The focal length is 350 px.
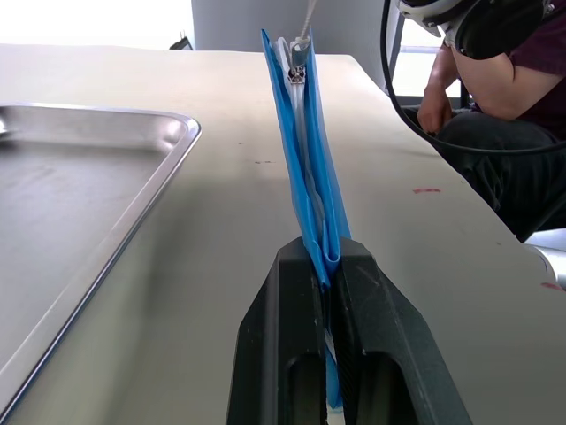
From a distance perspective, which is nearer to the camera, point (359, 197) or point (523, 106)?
point (359, 197)

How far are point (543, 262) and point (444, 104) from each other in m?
0.73

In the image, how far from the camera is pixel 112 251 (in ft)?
0.57

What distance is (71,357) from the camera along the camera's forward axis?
13.8 cm

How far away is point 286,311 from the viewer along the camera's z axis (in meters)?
0.06

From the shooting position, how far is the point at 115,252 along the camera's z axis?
175 millimetres

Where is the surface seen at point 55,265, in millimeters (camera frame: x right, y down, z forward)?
(-120, 28, 182)

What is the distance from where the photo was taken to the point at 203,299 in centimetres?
15.9

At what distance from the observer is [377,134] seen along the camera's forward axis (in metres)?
0.34

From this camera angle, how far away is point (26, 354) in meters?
0.13

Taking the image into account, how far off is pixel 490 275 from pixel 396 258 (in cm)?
4.8

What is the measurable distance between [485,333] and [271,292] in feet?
0.43

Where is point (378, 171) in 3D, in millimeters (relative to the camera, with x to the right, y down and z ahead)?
(75, -32, 276)

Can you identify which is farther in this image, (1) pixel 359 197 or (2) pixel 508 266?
(1) pixel 359 197

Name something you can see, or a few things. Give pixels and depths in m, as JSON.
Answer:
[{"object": "seated person", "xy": [495, 115], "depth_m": 0.696}]

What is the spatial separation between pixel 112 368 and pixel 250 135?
0.763 feet

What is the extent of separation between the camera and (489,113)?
0.70m

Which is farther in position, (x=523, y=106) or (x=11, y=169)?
(x=523, y=106)
